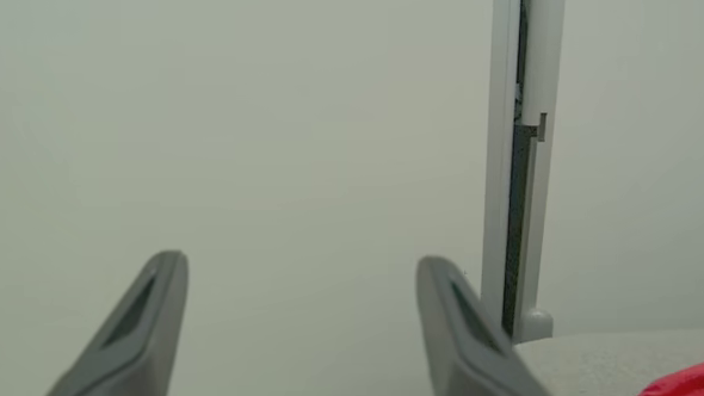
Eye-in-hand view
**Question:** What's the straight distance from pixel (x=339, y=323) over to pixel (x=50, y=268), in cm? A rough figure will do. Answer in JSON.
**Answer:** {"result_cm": 40}

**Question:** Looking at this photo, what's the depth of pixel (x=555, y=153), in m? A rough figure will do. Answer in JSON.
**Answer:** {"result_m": 0.74}

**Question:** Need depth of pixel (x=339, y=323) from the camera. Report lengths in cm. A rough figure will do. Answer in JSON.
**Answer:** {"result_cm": 79}

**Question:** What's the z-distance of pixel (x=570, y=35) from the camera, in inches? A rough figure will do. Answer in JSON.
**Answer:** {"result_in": 27}

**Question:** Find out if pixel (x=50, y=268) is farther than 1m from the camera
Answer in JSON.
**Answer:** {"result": false}

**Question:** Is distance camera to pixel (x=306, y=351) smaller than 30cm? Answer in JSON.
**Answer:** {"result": false}

